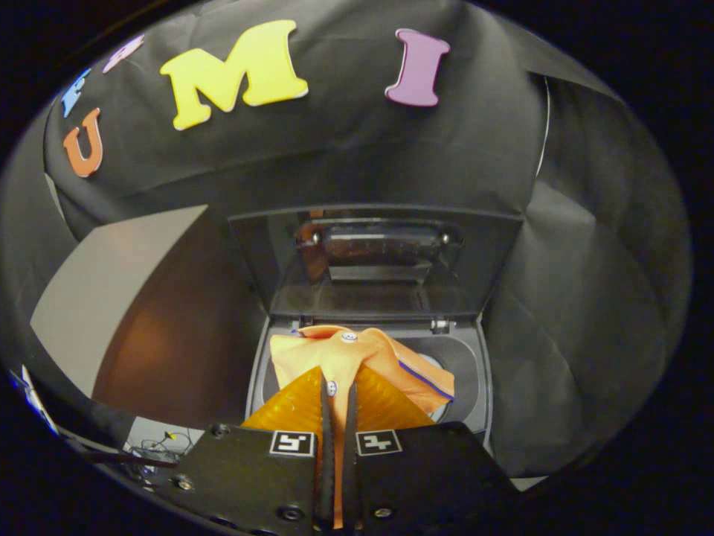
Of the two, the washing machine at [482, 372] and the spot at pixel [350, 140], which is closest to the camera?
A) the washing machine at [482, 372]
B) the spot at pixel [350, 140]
A) the washing machine at [482, 372]
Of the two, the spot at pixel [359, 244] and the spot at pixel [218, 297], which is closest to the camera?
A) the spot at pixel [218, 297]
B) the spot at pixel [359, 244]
B) the spot at pixel [359, 244]
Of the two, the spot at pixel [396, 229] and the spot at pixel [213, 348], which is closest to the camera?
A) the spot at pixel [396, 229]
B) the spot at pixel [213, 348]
A) the spot at pixel [396, 229]
